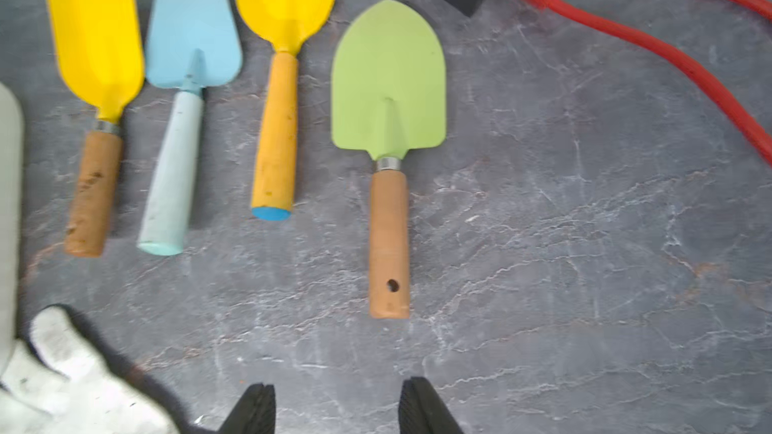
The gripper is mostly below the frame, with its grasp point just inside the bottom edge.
- the blue-capped handle at pixel [275, 140] relative offset (hand frame): 40 mm to the left; 33 mm up; 145 mm forward.
- sideways alignment to the wooden handle at pixel [389, 236]: 29 mm to the right.
- jaws-to-pale blue trowel translation: 106 mm to the left; 95 mm up; 212 mm forward.
- the wooden handle at pixel [389, 236] ahead of fingertips along the approach axis: 108 mm.
